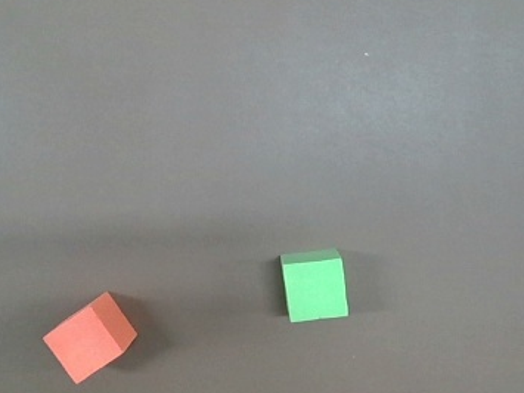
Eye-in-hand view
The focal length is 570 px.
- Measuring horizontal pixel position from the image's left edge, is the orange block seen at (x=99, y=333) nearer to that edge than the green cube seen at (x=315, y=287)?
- Yes.
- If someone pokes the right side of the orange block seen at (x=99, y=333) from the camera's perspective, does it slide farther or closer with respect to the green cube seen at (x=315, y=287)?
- Farther.
